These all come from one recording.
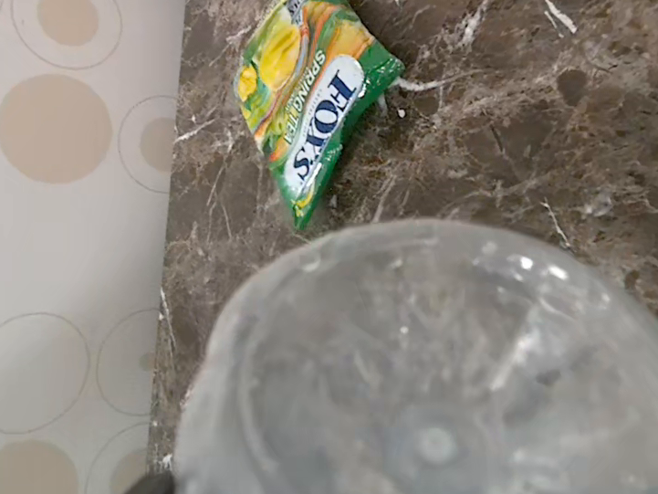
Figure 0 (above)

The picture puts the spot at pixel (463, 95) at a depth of 33.0 centimetres.
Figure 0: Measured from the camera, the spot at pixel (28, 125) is 64.9 centimetres away.
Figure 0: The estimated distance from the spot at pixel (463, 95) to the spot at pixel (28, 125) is 49.1 centimetres.
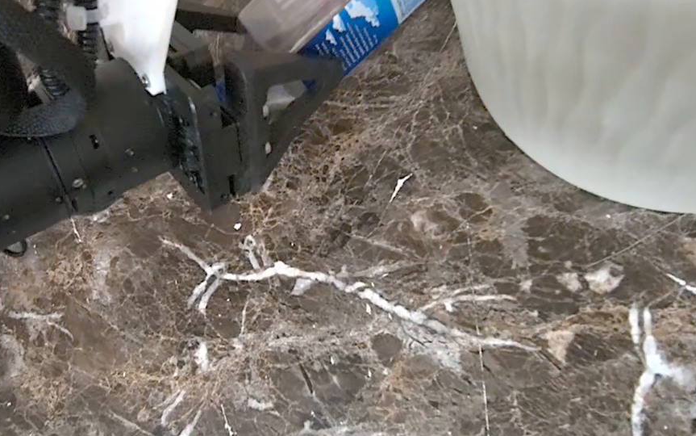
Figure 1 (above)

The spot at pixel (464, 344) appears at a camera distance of 28.8 centimetres.
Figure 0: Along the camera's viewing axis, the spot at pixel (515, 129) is 30.0 centimetres out.
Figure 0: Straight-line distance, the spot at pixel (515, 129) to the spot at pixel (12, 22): 55.2 centimetres.
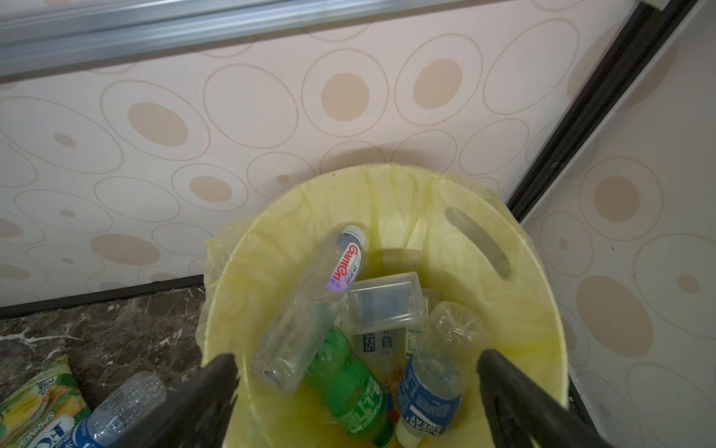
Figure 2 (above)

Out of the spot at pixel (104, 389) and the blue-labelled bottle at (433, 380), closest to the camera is the blue-labelled bottle at (433, 380).
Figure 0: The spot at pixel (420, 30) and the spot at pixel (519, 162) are 11.3 centimetres apart.
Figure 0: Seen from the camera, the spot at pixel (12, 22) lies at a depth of 63.7 centimetres.
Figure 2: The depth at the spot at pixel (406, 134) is 35.3 centimetres.
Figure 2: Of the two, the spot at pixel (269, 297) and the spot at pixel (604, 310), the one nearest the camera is the spot at pixel (269, 297).
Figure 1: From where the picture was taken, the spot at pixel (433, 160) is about 31.0 centimetres away.
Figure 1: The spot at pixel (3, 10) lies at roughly 16.1 centimetres from the camera.
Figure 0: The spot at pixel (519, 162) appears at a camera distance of 29.8 centimetres.
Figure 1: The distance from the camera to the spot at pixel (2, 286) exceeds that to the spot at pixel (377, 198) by 5.8 centimetres.
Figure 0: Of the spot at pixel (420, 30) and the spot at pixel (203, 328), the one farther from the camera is the spot at pixel (203, 328).
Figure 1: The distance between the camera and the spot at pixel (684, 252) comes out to 27.3 centimetres.
